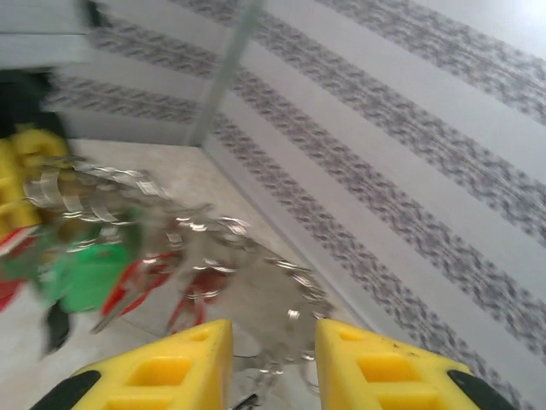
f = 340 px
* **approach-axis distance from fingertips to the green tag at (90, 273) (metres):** 0.047
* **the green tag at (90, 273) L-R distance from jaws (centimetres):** 7.8 to the left
